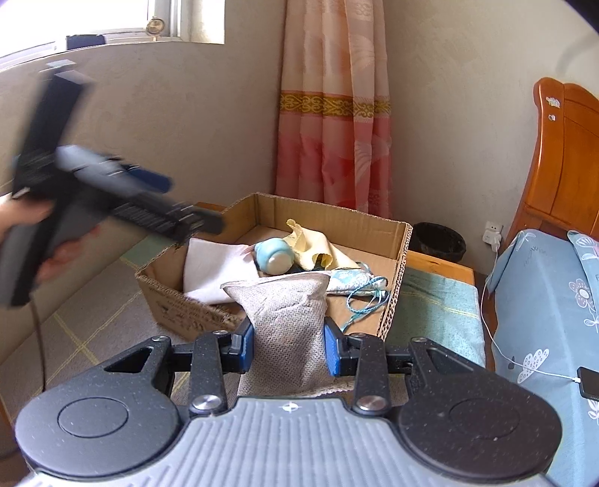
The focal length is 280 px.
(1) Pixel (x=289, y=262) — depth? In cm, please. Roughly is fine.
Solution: 35 centimeters
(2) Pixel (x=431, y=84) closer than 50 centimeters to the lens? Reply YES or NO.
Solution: NO
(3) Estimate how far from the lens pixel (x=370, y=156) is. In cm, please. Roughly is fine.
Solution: 82 centimeters
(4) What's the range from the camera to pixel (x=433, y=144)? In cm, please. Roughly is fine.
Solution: 97 centimeters
